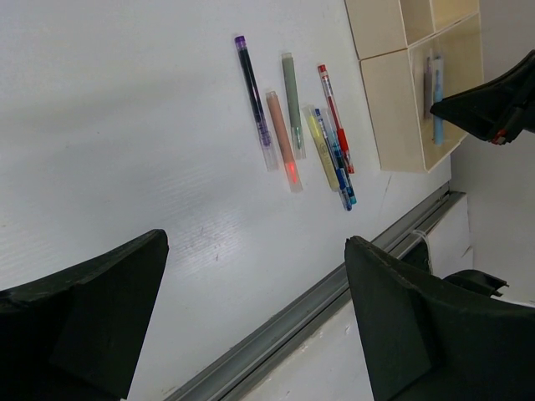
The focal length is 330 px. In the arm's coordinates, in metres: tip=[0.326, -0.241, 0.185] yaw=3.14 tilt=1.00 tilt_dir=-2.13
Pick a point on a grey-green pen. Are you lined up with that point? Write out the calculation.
Grey-green pen: at (288, 68)
Where the gripper would land, going straight down: (134, 208)
Offset right in the picture ≈ 0.166 m
Offset up in the picture ≈ 0.146 m
Picture right, in the arm's axes = (cos(yaw), sin(yaw)) = (cos(3.14), sin(3.14)) = (-1.000, 0.002)
Picture up, in the arm's axes = (-sin(yaw), cos(yaw)) = (-0.002, -1.000)
Move = offset right · picture right + offset up · picture up = 0.166 · (-1.000, 0.002) + 0.146 · (-0.002, -1.000) = (-0.166, -0.146) m
New position = tip + move = (0.326, -0.241) + (-0.166, -0.146) = (0.160, -0.387) m
Distance to move = √((-0.166)² + (-0.146)²) = 0.221 m
Lined up (within 0.02 m)? 0.221 ≥ 0.02, so no
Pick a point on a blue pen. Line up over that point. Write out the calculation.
Blue pen: at (335, 148)
Where the gripper would land, going straight down: (134, 208)
Offset right in the picture ≈ 0.254 m
Offset up in the picture ≈ 0.064 m
Picture right, in the arm's axes = (cos(yaw), sin(yaw)) = (cos(3.14), sin(3.14)) = (-1.000, 0.002)
Picture up, in the arm's axes = (-sin(yaw), cos(yaw)) = (-0.002, -1.000)
Move = offset right · picture right + offset up · picture up = 0.254 · (-1.000, 0.002) + 0.064 · (-0.002, -1.000) = (-0.254, -0.063) m
New position = tip + move = (0.326, -0.241) + (-0.254, -0.063) = (0.072, -0.304) m
Distance to move = √((-0.254)² + (-0.063)²) = 0.262 m
Lined up before moving (within 0.02 m)? 0.262 ≥ 0.02, so no
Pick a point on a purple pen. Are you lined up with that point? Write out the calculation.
Purple pen: at (266, 141)
Where the gripper would land, going straight down: (134, 208)
Offset right in the picture ≈ 0.140 m
Offset up in the picture ≈ 0.065 m
Picture right, in the arm's axes = (cos(yaw), sin(yaw)) = (cos(3.14), sin(3.14)) = (-1.000, 0.002)
Picture up, in the arm's axes = (-sin(yaw), cos(yaw)) = (-0.002, -1.000)
Move = offset right · picture right + offset up · picture up = 0.140 · (-1.000, 0.002) + 0.065 · (-0.002, -1.000) = (-0.140, -0.065) m
New position = tip + move = (0.326, -0.241) + (-0.140, -0.065) = (0.186, -0.306) m
Distance to move = √((-0.140)² + (-0.065)²) = 0.154 m
Lined up (within 0.02 m)? 0.154 ≥ 0.02, so no
